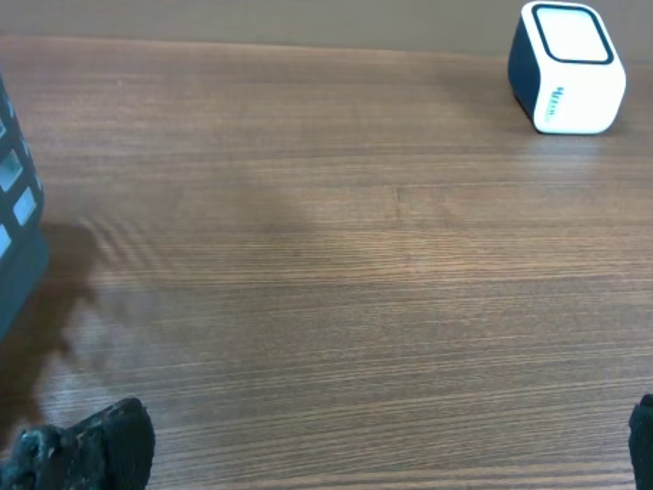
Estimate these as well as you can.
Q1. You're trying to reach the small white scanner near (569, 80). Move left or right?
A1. Hmm, right.

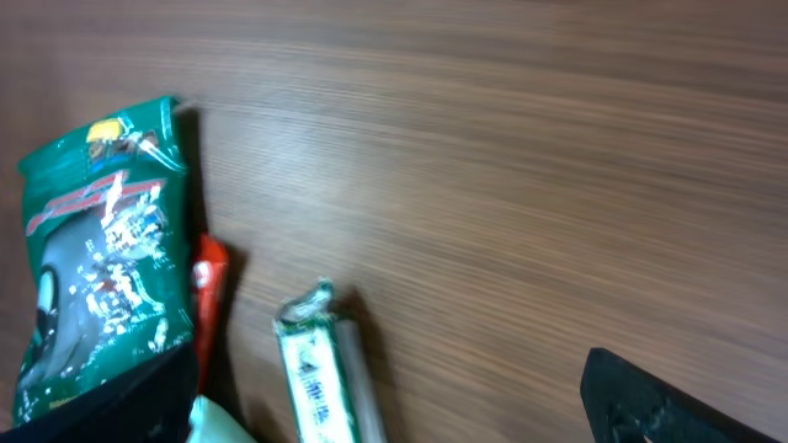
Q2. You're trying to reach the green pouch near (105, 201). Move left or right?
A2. Hmm, left.

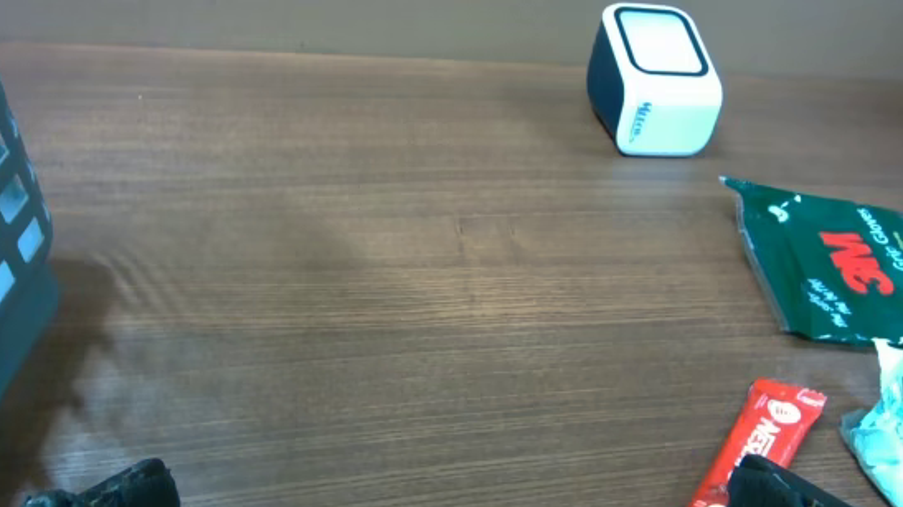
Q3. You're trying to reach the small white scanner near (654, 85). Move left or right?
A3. Hmm, right.

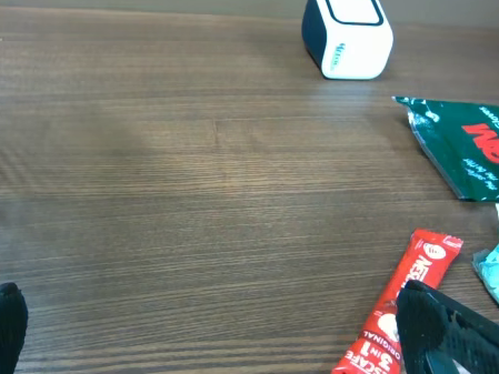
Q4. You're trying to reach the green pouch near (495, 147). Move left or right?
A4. Hmm, right.

